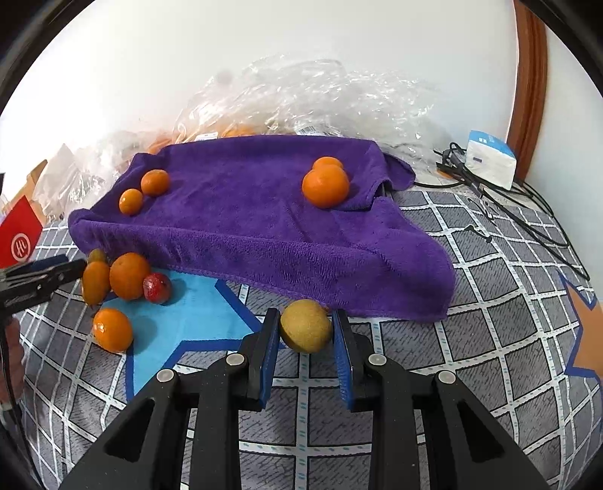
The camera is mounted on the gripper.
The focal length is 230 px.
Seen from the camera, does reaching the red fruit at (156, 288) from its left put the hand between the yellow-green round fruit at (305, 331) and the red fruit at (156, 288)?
no
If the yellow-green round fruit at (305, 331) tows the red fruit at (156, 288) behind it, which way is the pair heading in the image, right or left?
right
